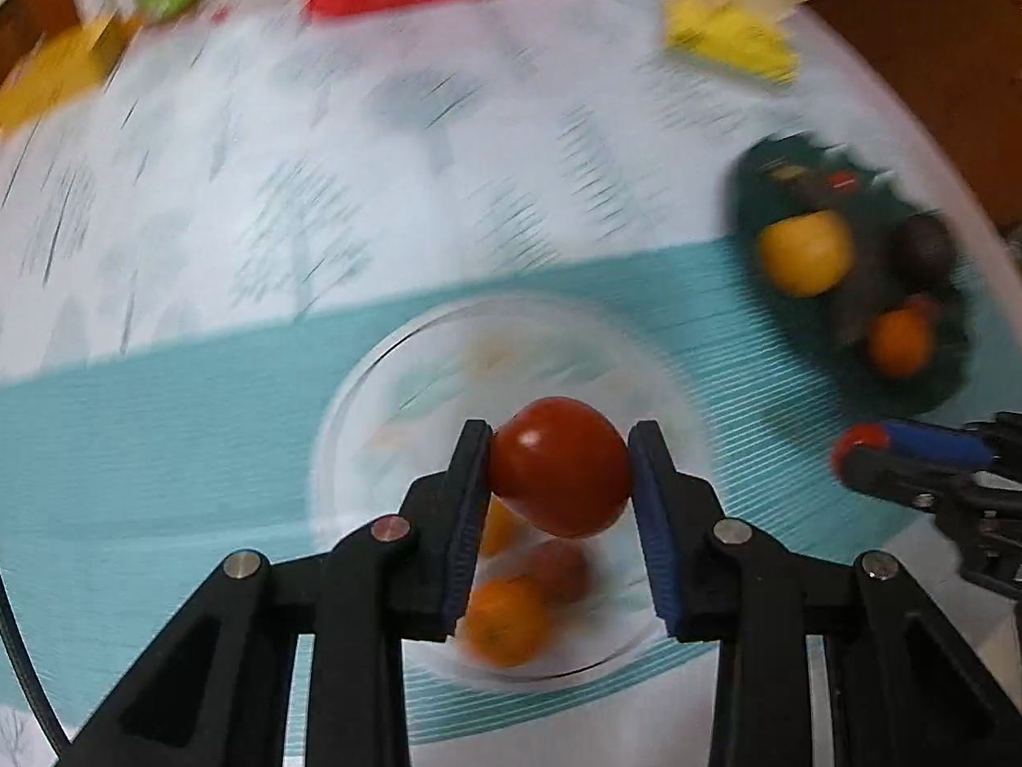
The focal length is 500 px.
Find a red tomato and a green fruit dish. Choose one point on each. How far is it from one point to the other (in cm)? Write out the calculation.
Red tomato: pixel (557, 465), depth ~ 10.7 cm
Green fruit dish: pixel (792, 175), depth ~ 34.0 cm
Difference across the image ~ 22.7 cm
Depth difference = 34.0 - 10.7 = 23.3 cm
Total distance = sqrt(difference across the image**2 + depth difference**2) = sqrt(22.7**2 + 23.3**2) = 32.5 cm
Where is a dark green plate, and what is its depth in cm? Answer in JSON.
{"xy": [761, 200], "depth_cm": 32.9}
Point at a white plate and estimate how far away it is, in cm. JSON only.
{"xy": [476, 359], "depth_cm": 25.5}
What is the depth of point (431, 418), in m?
0.236
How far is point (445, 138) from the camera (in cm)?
33.0
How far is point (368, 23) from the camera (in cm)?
39.6
